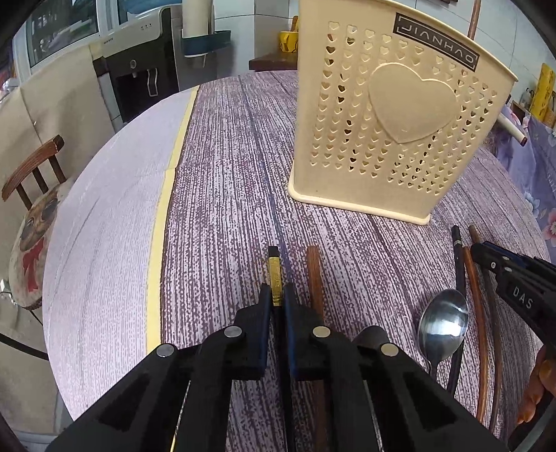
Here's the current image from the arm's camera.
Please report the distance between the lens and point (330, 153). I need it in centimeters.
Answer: 13.8cm
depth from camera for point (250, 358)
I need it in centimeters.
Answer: 6.3cm
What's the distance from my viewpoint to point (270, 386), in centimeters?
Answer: 9.5cm
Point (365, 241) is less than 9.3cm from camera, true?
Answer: No
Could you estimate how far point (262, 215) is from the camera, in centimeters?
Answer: 16.6cm
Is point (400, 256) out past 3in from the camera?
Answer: Yes
